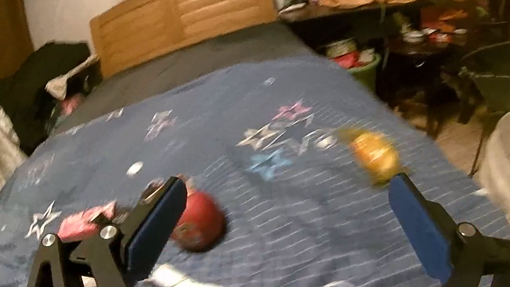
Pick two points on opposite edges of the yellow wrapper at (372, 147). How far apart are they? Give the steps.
True size ≈ 4.9 cm
Edges: (356, 160), (386, 137)
Size in pixels = √((386 - 356)² + (160 - 137)²) = 38 px
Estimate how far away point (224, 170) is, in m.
0.386
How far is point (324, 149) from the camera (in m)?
0.369
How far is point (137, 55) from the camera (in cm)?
163.5
